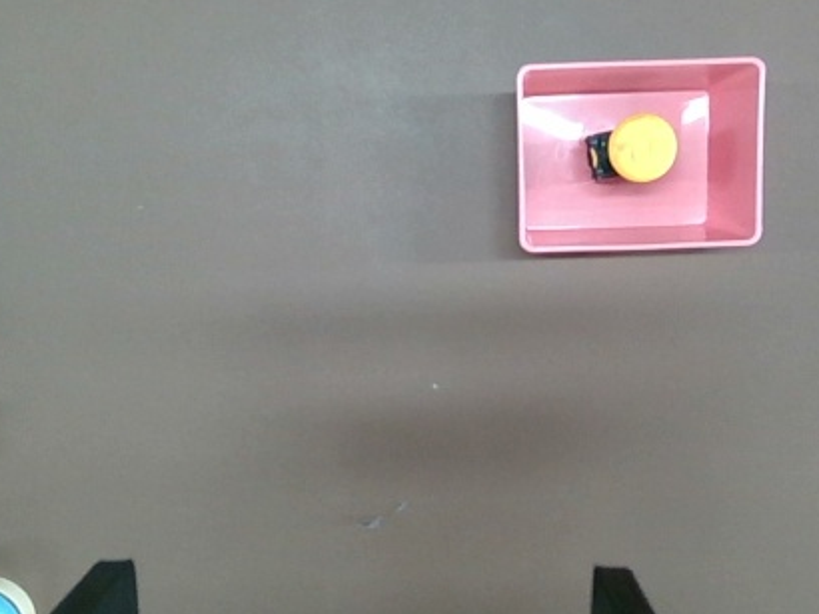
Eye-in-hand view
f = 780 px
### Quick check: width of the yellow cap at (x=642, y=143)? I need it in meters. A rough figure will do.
That'd be about 0.04 meters.

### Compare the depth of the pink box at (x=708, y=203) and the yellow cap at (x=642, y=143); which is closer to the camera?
The yellow cap is nearer.

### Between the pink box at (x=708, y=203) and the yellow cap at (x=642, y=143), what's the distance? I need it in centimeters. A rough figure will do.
Around 11 centimeters.

